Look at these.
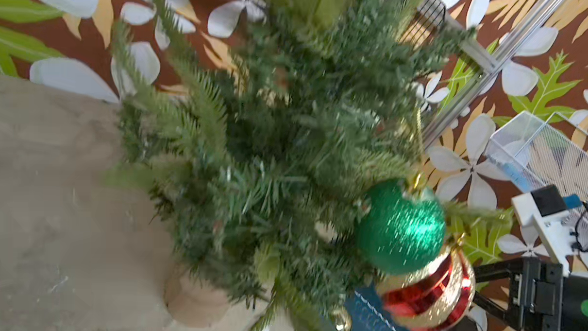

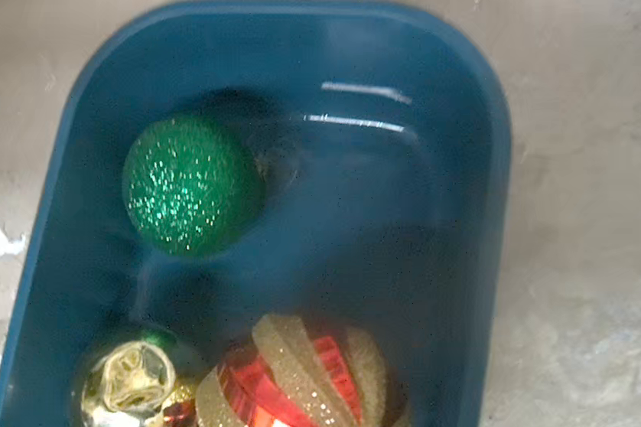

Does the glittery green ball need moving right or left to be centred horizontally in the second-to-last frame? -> Left
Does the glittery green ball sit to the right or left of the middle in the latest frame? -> Left
